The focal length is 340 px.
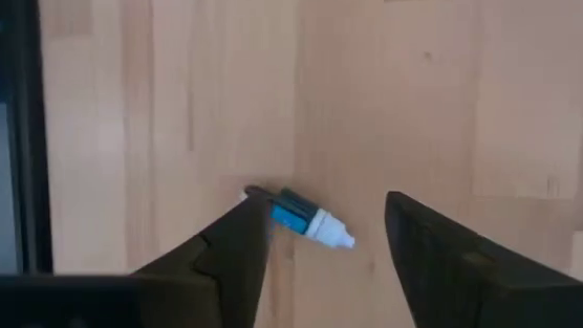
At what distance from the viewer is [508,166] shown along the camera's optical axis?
0.166m

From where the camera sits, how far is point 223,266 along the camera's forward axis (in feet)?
0.214

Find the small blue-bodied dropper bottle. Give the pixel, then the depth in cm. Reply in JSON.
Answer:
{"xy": [302, 218], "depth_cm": 18.2}

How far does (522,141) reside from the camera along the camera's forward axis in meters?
0.163

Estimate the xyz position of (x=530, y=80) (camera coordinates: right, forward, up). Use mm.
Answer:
(115, 159, 40)

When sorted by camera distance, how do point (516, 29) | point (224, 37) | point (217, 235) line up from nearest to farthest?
point (217, 235)
point (516, 29)
point (224, 37)

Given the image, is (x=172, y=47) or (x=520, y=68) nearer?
(x=520, y=68)

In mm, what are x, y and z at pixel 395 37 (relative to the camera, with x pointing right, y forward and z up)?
(54, 174, 66)

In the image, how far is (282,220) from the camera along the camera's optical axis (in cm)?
18.6

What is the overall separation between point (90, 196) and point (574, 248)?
0.289 metres

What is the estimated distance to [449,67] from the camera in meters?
0.169

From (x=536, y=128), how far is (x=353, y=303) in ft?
0.435

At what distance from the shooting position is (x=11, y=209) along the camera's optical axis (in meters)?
0.255

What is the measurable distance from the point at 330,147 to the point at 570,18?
0.128 metres

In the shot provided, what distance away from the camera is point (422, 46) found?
17.1cm

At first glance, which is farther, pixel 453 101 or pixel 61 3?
pixel 61 3

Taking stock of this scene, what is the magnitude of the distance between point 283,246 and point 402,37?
13.4 cm

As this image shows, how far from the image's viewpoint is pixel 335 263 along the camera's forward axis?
7.76 inches
